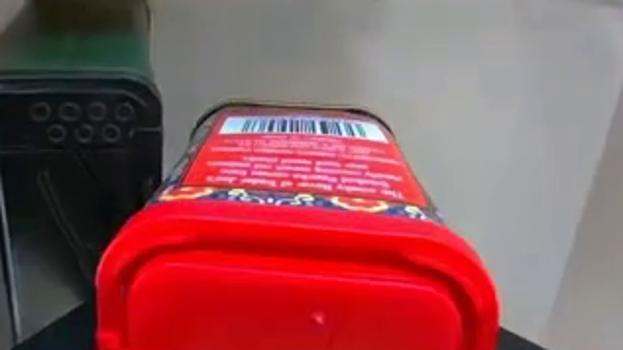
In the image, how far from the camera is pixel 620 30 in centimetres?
18.7

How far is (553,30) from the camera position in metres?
0.182

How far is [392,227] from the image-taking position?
76 millimetres

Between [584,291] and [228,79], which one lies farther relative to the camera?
[584,291]

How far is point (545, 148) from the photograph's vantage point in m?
0.196

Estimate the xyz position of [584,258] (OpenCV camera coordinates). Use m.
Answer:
(0.084, 0.027, 0.215)

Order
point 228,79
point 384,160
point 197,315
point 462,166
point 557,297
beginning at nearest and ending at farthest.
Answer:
point 197,315 < point 384,160 < point 228,79 < point 462,166 < point 557,297

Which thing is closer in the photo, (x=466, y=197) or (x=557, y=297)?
(x=466, y=197)

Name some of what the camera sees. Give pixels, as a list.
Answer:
- clear tub (511, 79)
- black container (56, 168)

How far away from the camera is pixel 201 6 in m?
0.161

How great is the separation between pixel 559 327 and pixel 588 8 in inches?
4.08

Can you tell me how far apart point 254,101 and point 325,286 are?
107 mm

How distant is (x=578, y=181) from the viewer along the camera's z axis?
0.667ft

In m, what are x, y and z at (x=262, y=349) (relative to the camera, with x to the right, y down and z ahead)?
(-0.006, 0.020, 0.074)

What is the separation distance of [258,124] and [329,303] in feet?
0.166

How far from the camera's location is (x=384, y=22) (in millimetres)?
172

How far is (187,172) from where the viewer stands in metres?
0.089

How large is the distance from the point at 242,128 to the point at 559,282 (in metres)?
0.145
